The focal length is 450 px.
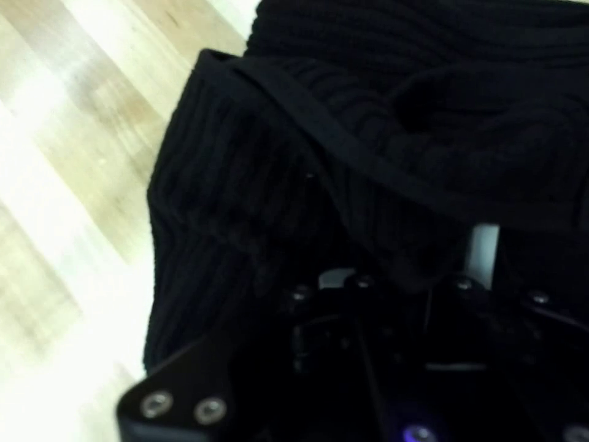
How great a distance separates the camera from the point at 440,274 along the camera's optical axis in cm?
13.3

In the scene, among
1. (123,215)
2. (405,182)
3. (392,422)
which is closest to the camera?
(392,422)

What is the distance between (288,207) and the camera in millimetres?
157

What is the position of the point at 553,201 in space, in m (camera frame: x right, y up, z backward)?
(0.083, 0.006, -0.141)

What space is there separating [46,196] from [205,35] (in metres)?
0.103

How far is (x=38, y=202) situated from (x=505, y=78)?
20.1 cm

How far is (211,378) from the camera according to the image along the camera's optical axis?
0.089 metres

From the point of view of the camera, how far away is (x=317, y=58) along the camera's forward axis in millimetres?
176

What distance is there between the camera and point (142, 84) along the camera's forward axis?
0.211 metres

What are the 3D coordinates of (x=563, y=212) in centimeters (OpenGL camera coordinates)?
(8.5, 0.3, -13.9)

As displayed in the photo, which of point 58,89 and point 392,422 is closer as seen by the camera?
point 392,422

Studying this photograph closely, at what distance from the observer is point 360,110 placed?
0.467ft

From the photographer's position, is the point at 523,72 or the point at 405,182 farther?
the point at 523,72

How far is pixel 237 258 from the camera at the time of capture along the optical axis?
15.7cm

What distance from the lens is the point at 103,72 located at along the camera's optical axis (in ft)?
0.705

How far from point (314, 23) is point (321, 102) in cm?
4.9

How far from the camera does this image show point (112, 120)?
0.690 ft

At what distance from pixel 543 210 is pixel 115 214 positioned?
0.170 metres

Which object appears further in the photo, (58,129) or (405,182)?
(58,129)

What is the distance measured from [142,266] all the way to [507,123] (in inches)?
6.10

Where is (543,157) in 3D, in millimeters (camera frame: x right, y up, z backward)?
(79, 20, -140)

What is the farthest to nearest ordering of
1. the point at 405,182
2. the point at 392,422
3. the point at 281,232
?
the point at 281,232 > the point at 405,182 > the point at 392,422

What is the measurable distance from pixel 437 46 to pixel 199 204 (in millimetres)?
107
